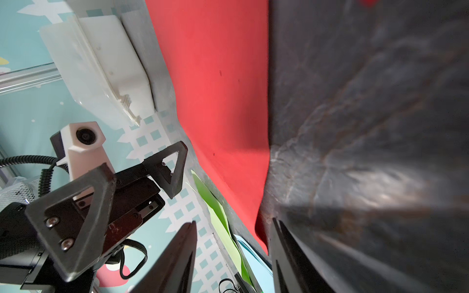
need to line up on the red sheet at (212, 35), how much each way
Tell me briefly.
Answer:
That's 9mm to the left and 95mm up.
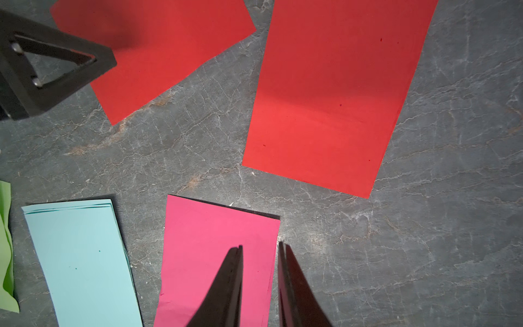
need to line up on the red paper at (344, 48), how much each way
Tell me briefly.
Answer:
That's 89mm to the right and 98mm up.
